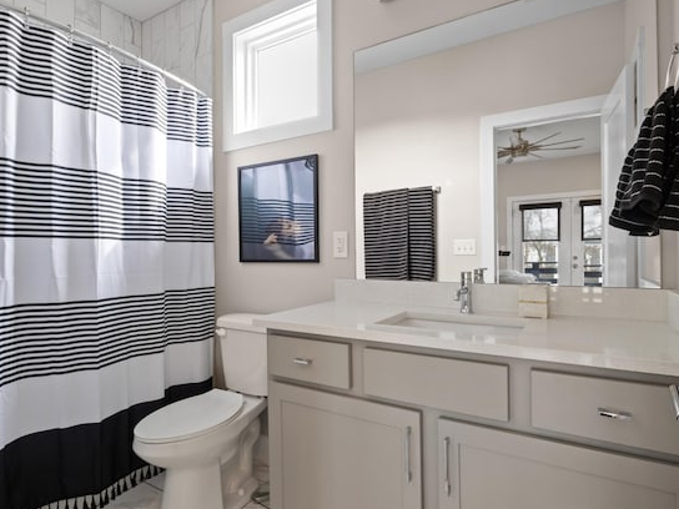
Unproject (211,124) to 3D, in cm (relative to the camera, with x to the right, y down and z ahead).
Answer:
(-74, -76, 234)

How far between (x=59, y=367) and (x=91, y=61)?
1.32 m

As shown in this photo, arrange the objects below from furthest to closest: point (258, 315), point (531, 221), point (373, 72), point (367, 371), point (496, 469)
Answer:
point (258, 315), point (373, 72), point (531, 221), point (367, 371), point (496, 469)

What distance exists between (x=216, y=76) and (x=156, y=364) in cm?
164

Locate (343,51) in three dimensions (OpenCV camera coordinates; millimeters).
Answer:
(21, -964, 1920)

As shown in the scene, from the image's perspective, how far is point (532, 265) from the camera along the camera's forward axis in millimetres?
1536

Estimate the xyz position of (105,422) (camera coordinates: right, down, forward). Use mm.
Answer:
(-1049, 752, 1813)

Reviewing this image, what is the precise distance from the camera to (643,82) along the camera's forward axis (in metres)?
1.32

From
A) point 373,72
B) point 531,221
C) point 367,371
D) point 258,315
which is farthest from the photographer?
point 258,315

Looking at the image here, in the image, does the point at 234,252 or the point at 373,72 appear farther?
the point at 234,252

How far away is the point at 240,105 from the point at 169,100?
0.38 m

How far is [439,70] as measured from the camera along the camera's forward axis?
169 centimetres

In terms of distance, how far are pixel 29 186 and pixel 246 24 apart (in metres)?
1.39

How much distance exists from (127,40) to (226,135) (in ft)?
3.46

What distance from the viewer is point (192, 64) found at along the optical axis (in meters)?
2.48

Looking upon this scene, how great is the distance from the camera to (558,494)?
1004 mm

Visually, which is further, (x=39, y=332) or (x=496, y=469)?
(x=39, y=332)

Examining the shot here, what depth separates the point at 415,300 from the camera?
174cm

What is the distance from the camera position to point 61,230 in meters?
1.67

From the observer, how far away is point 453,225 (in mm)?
1666

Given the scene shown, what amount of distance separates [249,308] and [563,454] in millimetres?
1653

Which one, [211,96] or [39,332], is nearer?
[39,332]

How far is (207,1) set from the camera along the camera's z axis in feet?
7.84
